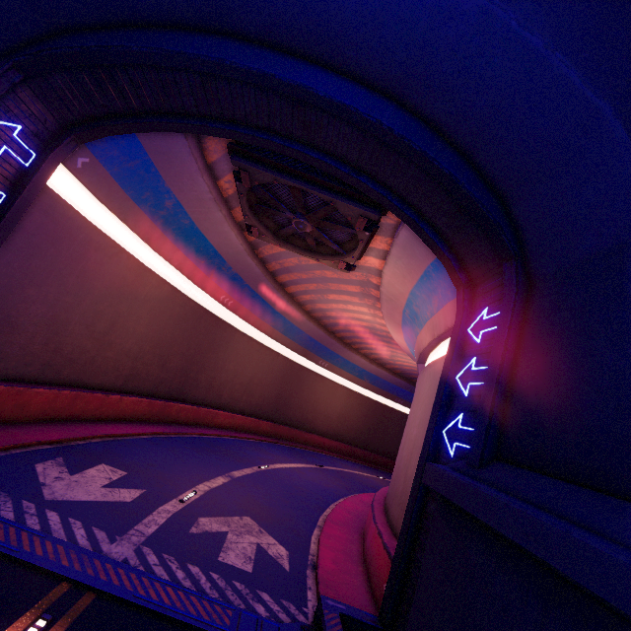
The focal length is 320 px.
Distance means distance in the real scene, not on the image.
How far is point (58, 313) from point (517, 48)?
15559mm

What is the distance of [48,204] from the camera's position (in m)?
10.2

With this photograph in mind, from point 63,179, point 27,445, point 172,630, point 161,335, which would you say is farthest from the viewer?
point 161,335

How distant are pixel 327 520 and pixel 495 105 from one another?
49.9 ft

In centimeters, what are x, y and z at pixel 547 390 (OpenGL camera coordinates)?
(402, -130, -546)

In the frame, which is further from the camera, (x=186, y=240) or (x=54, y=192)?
(x=186, y=240)

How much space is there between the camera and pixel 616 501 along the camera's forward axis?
3.77 meters

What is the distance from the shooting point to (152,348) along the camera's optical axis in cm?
1792

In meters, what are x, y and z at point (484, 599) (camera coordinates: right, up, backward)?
(2.46, -4.13, -4.59)

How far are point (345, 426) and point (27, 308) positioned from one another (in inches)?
1349

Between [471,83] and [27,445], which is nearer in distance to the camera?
[471,83]

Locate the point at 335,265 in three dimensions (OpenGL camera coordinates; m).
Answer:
(0.99, 2.44, -15.48)

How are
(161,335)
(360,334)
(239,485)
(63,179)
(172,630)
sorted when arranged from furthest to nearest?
(360,334) > (161,335) > (239,485) > (63,179) > (172,630)

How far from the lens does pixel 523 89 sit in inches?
232

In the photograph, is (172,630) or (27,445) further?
(27,445)

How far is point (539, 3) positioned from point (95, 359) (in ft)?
60.0

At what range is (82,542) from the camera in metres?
6.77

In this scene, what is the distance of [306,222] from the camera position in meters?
12.9

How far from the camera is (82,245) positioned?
39.6 feet

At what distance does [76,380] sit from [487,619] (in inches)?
635

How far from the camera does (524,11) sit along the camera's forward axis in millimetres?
5363

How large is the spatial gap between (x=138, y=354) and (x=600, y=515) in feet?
60.9

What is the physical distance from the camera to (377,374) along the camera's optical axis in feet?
129
